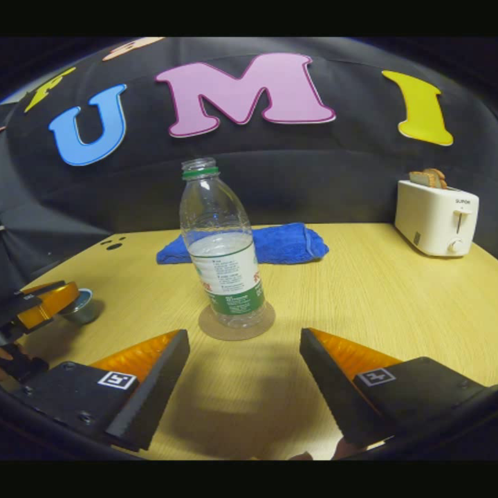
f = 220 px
For my lab report, what is the width of the bottle? Say it as you would aloud. Sixty-five millimetres.
which is nearer, the bottle or the towel The bottle.
